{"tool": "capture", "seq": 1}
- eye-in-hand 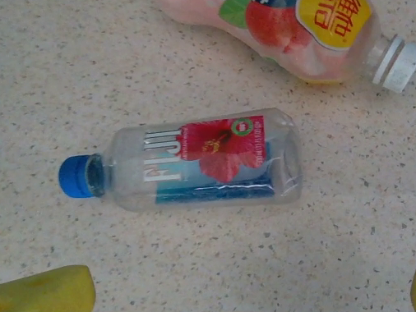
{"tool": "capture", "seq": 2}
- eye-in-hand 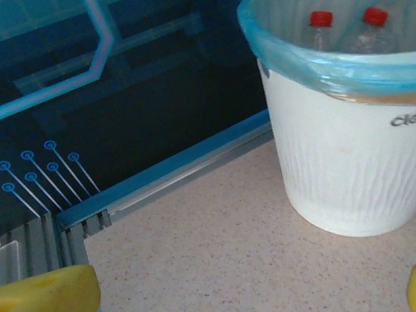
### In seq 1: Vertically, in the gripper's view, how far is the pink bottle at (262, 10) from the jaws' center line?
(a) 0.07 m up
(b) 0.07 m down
(a)

